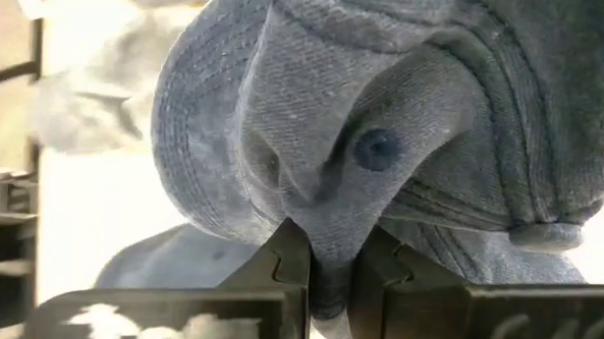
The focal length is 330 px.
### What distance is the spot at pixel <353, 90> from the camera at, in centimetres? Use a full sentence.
The range from the camera to the spot at pixel <353, 90> is 8.0cm.

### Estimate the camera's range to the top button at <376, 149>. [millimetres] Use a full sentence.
The range from the camera to the top button at <376, 149> is 83mm.

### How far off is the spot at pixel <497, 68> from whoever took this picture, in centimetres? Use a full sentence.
The spot at pixel <497, 68> lies at roughly 8.6cm from the camera.

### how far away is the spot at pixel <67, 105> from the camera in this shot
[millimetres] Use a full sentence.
The spot at pixel <67, 105> sits 420mm from the camera.

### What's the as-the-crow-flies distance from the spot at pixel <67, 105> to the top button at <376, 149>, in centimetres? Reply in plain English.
Straight-line distance, the spot at pixel <67, 105> to the top button at <376, 149>: 47.3cm.

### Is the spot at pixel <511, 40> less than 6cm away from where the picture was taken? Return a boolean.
False

